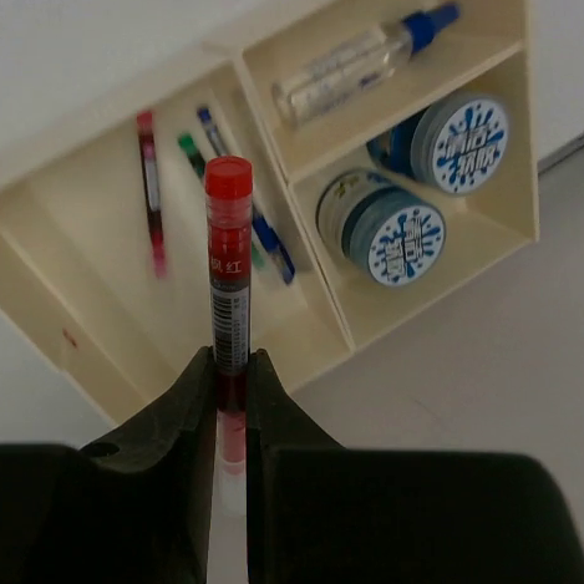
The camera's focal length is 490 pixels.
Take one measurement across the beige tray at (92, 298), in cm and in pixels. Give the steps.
Actual span ≈ 32.9 cm
Opposite edges: (28, 337), (527, 56)
Span in the image = sqrt((527 - 28)^2 + (337 - 56)^2) = 573 px
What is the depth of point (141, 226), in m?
0.326
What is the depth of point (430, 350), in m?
0.408
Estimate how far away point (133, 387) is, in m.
0.386
